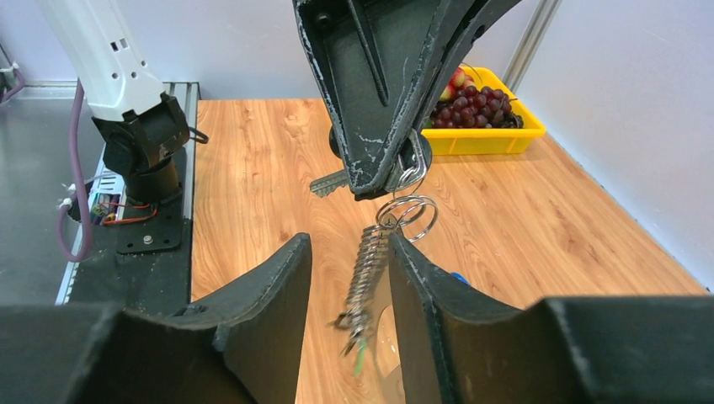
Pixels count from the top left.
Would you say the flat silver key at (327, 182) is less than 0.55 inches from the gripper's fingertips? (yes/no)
No

